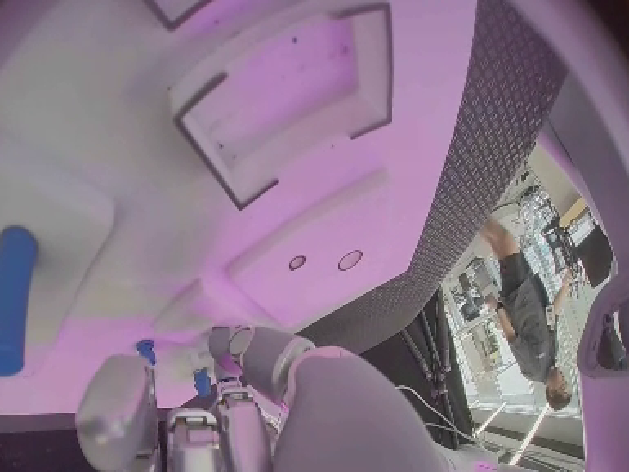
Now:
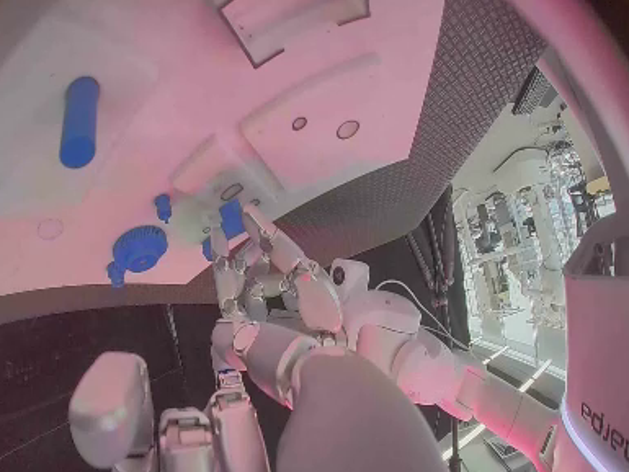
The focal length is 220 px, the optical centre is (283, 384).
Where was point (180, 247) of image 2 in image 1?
[169, 381]
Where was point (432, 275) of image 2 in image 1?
[429, 366]
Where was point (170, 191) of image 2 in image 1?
[154, 337]
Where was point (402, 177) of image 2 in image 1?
[399, 288]
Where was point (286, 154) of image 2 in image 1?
[282, 293]
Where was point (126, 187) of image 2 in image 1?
[103, 333]
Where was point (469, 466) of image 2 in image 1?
out of view
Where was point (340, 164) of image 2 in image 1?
[339, 292]
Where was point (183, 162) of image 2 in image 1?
[165, 309]
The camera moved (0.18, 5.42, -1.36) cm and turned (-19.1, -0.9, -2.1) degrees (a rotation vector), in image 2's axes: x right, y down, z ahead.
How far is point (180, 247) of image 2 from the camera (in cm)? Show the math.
Match in image 1: (169, 381)
Lens distortion: too large to triangulate
Depth by eye ≈ 24.4 cm
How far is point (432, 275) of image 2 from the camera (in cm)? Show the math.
Match in image 1: (429, 366)
Lens distortion: too large to triangulate
Depth by eye ≈ 57.1 cm
